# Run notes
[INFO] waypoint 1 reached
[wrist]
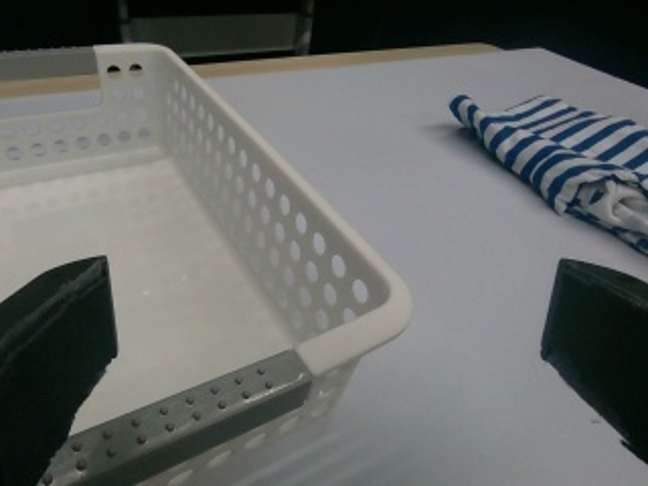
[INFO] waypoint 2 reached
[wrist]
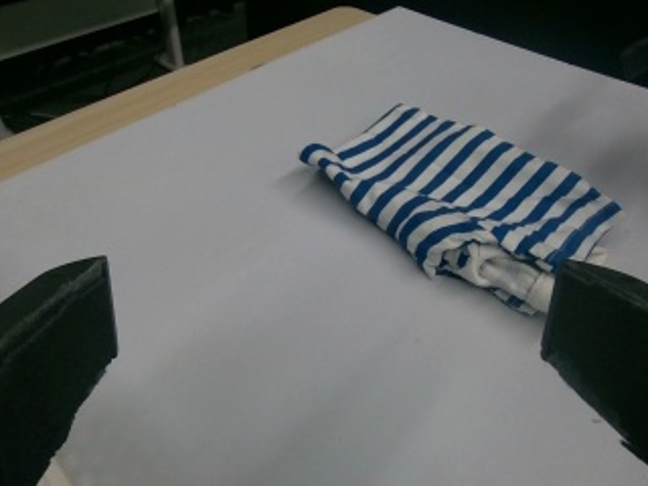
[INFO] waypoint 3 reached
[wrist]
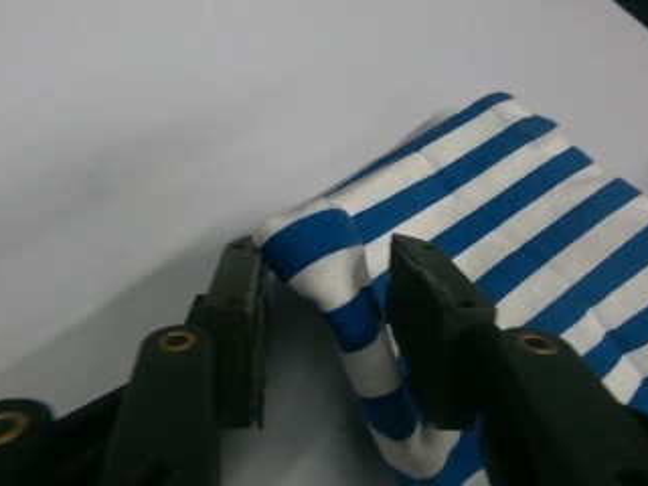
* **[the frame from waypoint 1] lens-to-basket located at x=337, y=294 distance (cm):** 16.9
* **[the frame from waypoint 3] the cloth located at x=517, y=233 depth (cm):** 13.6
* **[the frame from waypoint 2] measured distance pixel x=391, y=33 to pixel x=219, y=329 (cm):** 47.5
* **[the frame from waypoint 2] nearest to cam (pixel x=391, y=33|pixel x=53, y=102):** pixel x=391, y=33
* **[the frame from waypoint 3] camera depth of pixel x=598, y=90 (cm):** 24.5
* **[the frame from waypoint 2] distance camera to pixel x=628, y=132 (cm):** 44.9
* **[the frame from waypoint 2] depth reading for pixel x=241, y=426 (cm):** 23.0
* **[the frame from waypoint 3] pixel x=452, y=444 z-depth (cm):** 8.4
